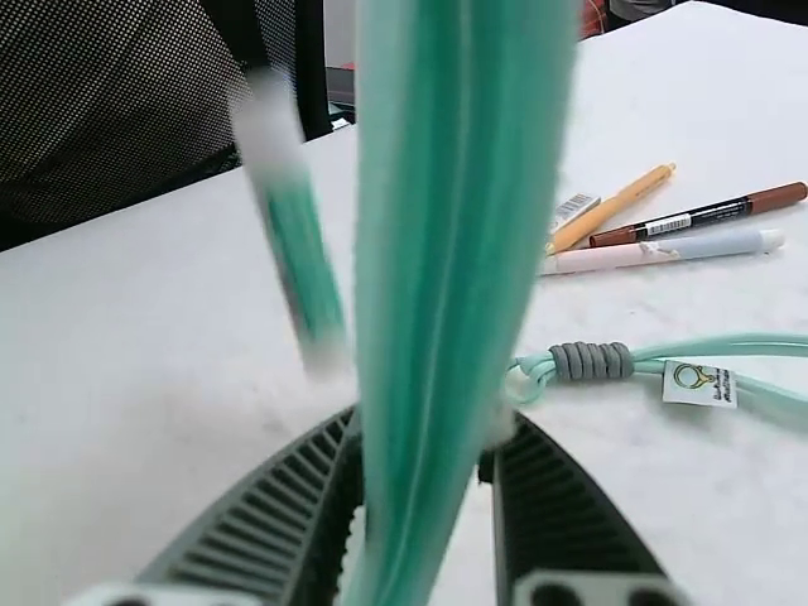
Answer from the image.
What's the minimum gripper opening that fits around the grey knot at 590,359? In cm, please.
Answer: about 1.8cm
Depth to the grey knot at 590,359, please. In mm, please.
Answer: about 274mm
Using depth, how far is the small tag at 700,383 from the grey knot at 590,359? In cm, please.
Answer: about 4.7cm
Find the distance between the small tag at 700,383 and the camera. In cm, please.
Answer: about 25.6cm
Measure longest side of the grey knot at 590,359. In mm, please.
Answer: about 36mm
